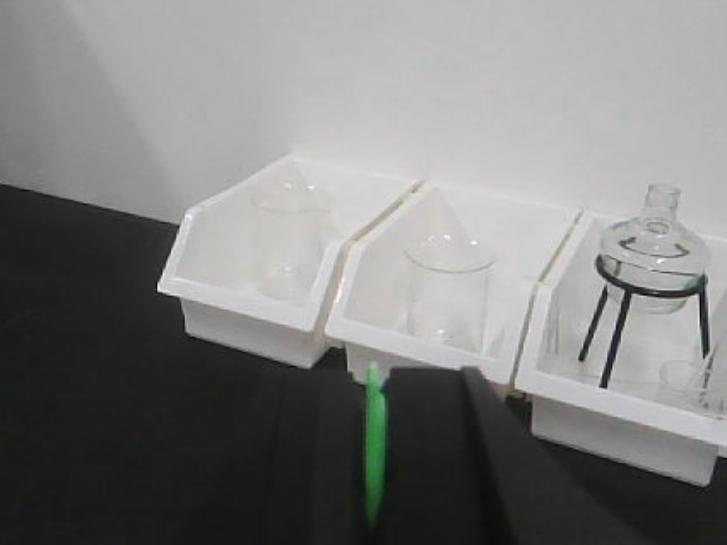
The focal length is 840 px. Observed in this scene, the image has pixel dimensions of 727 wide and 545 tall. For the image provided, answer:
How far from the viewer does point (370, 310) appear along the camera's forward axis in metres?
0.696

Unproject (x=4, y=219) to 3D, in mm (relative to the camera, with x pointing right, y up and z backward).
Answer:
(-418, 62, -991)

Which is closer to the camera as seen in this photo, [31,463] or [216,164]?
[31,463]

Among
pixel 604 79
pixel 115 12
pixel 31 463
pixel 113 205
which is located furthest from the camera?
pixel 113 205

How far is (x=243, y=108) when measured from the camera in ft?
2.974

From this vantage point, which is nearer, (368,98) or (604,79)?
(604,79)

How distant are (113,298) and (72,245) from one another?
13.9 centimetres

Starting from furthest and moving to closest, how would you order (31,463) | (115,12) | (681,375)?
1. (115,12)
2. (681,375)
3. (31,463)

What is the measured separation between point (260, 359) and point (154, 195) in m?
0.349

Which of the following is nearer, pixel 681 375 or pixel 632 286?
pixel 632 286

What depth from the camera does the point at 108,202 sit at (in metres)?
1.035

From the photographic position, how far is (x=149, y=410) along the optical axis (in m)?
0.670

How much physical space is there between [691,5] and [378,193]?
1.111 ft

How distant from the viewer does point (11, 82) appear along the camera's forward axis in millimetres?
1027

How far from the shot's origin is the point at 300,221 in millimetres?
849

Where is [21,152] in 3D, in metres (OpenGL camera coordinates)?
(-0.430, 0.151, -1.064)

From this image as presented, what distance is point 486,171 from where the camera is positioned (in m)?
0.821

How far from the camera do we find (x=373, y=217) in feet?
2.476

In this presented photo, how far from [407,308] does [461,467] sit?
0.626 meters

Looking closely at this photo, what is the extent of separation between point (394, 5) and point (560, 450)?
431 mm

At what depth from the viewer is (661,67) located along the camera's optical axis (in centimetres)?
71.8

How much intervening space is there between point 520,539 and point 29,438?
625mm

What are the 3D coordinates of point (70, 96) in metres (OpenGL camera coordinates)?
(-0.347, 0.210, -0.998)
